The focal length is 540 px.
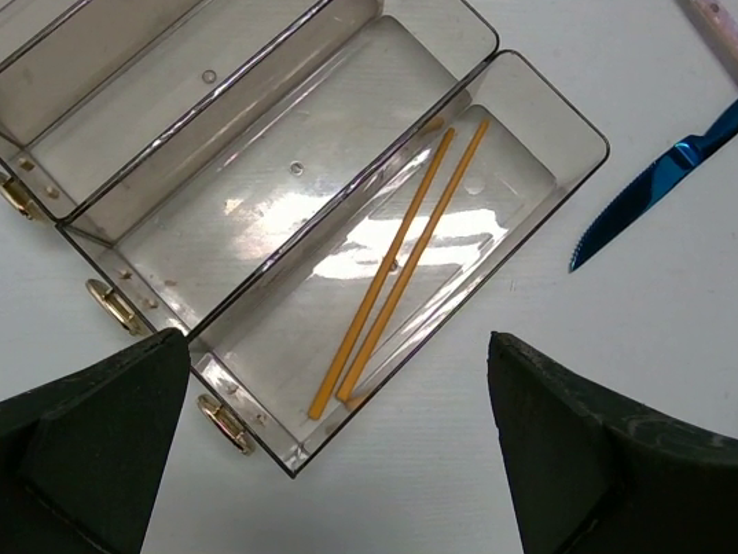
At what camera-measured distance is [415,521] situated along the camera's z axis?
301 millimetres

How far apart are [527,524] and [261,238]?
0.233m

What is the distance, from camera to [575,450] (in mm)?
88

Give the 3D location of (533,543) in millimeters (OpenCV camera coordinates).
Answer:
(34, 55, 110)

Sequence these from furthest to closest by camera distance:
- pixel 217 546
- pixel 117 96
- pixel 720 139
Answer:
pixel 720 139 → pixel 117 96 → pixel 217 546

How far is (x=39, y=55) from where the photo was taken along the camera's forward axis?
0.264m

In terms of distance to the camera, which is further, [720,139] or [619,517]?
[720,139]

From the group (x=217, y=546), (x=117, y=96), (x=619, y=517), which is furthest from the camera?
(x=117, y=96)

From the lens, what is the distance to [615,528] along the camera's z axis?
75 millimetres

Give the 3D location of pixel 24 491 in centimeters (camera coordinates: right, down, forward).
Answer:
(-5.0, 3.1, 7.6)

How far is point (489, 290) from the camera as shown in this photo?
322 mm

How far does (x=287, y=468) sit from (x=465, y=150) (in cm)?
20.9

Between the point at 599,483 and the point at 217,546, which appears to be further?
the point at 217,546

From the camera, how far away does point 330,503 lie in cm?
29.9

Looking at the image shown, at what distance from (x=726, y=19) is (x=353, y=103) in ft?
0.790

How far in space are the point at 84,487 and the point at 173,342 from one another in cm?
5.0

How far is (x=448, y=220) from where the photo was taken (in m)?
0.325

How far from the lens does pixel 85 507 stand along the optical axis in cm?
9.4

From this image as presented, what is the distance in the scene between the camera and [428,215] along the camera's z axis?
0.323 m

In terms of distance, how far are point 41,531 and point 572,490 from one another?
0.085 m

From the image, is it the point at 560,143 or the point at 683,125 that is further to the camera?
the point at 683,125

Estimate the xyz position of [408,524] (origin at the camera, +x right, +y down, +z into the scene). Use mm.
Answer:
(22, 139, 301)

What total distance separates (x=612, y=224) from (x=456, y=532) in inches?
8.04
